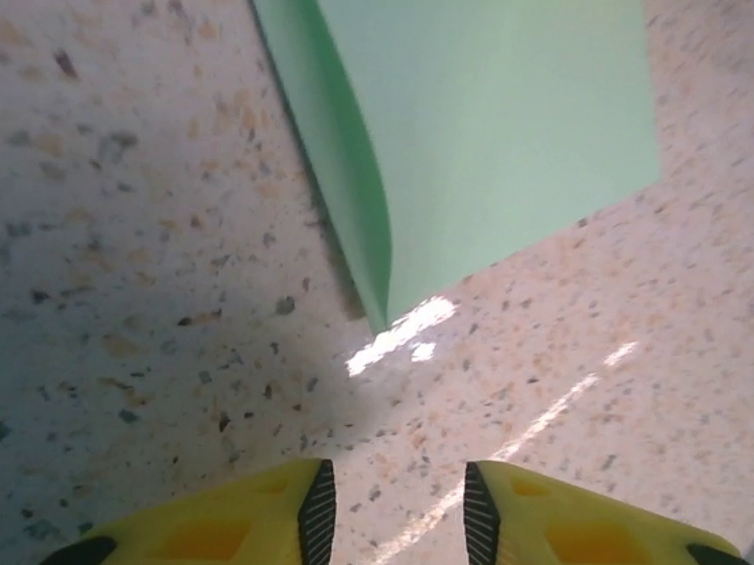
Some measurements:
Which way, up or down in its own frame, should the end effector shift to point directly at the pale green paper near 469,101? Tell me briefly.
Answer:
Go up.
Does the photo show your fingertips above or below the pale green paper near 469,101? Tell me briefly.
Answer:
In the photo, the fingertips are below the pale green paper near 469,101.
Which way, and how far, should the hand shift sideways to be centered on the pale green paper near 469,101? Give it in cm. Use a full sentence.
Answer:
Measured left/right from the fingertips, the pale green paper near 469,101 sits 1.3 centimeters to the right.
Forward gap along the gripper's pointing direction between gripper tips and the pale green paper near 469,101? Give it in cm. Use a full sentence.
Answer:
The forward offset of the pale green paper near 469,101 from the gripper's fingertips along the gripper's axis is 4.6 centimeters.
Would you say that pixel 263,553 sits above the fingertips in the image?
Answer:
No.
